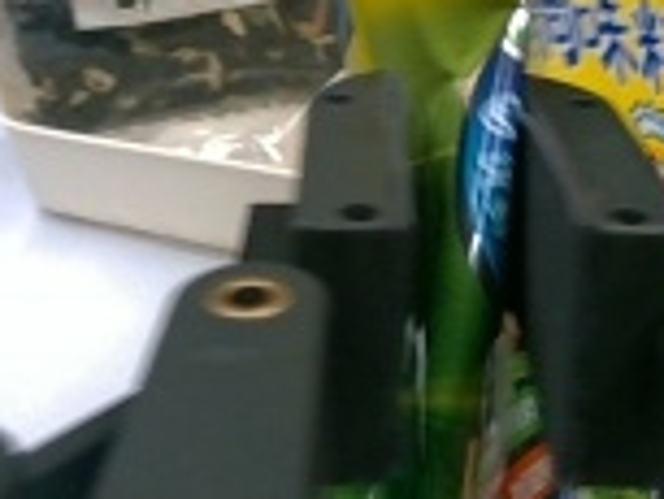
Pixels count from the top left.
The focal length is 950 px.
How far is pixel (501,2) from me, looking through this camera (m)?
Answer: 0.100 meters
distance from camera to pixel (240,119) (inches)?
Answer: 16.7 inches
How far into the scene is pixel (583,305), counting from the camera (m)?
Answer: 0.074 meters
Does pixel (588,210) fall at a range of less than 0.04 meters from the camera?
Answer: No
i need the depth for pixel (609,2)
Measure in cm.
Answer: 17.2 centimeters
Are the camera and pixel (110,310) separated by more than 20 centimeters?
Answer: Yes
